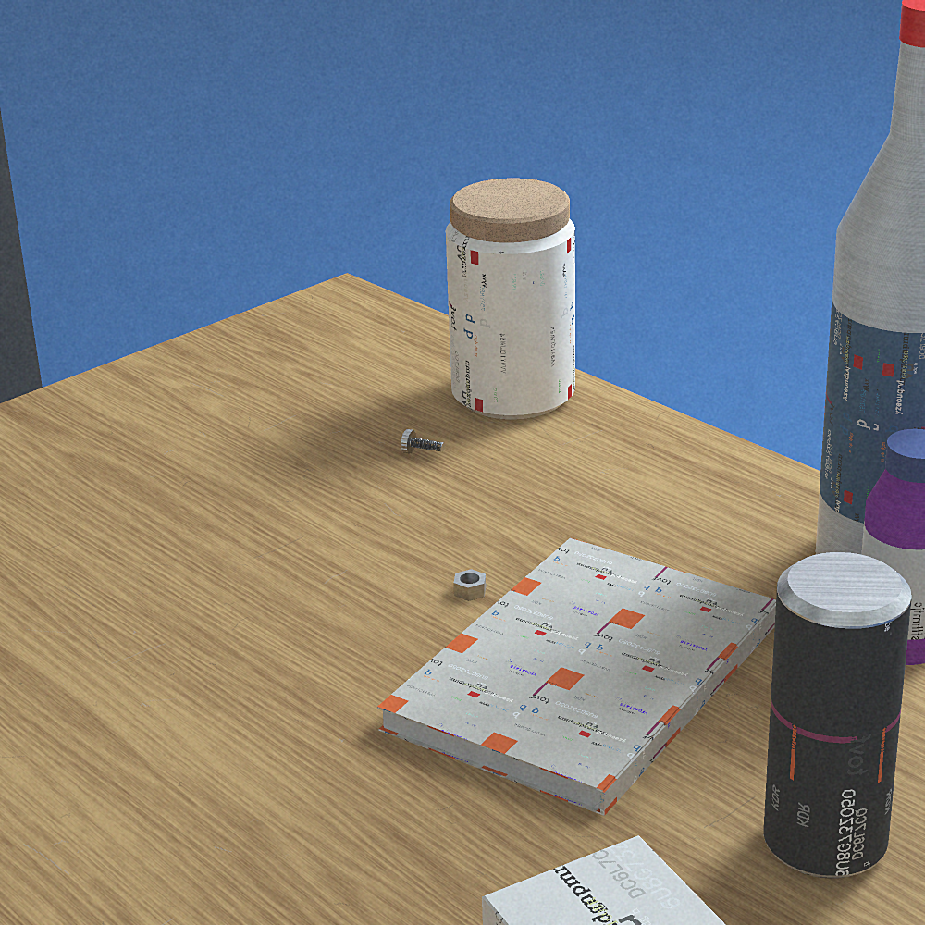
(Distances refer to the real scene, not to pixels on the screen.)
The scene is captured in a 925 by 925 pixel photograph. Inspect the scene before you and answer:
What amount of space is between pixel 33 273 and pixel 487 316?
87.73 inches

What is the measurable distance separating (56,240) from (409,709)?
8.570 feet

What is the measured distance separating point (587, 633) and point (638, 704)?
6.4cm

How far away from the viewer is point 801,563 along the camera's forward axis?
0.786 metres

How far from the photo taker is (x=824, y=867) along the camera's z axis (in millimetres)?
811

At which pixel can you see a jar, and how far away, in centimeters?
[511, 298], 115.1 centimeters

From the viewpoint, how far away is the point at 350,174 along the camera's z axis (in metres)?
3.624

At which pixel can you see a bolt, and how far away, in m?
(420,443), 1.155 m

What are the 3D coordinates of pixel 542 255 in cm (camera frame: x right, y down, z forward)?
(4.7, -12.2, 114.3)

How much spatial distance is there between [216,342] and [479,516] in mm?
300

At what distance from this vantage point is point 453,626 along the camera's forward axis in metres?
0.996

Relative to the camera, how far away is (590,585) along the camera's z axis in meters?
1.000

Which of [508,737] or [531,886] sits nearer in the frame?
[531,886]

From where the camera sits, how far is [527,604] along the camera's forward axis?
98.6 centimetres

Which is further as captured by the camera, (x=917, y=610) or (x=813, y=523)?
(x=813, y=523)

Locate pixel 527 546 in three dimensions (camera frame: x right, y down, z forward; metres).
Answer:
(0.036, 0.046, 1.064)

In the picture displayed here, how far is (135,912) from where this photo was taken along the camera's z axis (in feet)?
2.667

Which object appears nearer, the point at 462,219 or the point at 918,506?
the point at 918,506

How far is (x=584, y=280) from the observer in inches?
124.07
